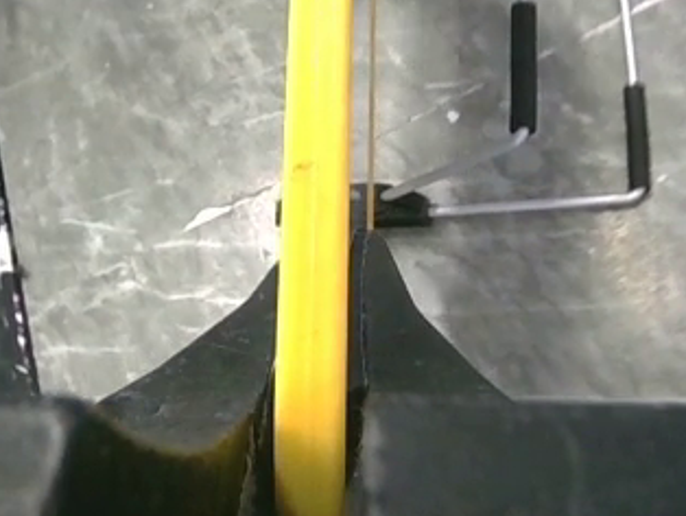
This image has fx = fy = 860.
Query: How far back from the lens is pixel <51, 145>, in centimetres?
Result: Roughly 50.8 centimetres
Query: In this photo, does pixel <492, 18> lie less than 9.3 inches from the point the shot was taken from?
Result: No
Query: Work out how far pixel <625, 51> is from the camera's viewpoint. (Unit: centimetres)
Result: Roughly 40.7 centimetres
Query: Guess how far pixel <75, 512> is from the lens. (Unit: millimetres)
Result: Roughly 36 millimetres
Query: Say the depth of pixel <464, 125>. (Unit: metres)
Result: Roughly 0.425 metres
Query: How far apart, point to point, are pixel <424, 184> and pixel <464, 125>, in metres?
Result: Roughly 0.036 metres
